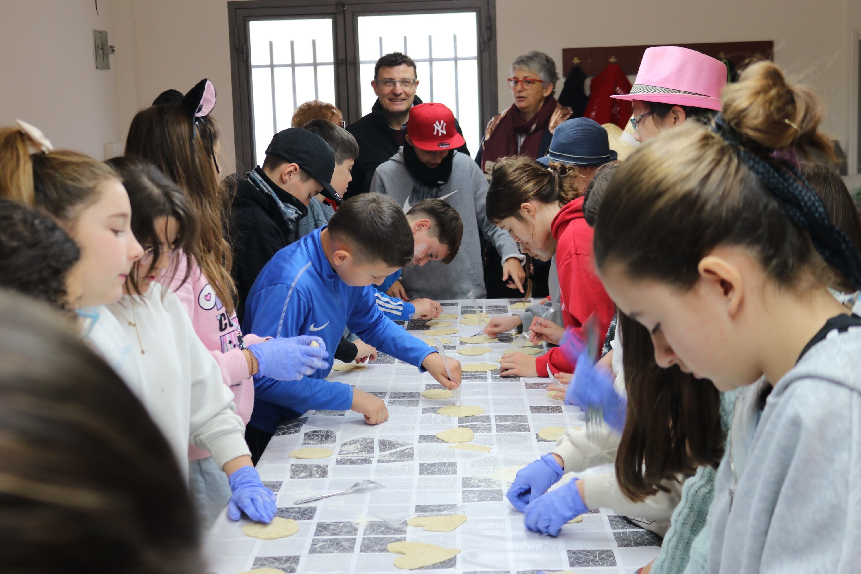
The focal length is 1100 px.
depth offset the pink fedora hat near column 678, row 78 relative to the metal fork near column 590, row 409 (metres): 0.47
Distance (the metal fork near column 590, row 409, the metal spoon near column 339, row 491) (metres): 0.42
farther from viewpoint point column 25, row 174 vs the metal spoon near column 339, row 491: metal spoon near column 339, row 491
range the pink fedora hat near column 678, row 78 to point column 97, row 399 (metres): 1.67
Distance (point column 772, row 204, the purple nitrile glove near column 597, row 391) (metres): 0.62
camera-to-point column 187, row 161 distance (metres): 2.04
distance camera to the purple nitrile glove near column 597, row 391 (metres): 1.73
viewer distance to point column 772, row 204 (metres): 1.17
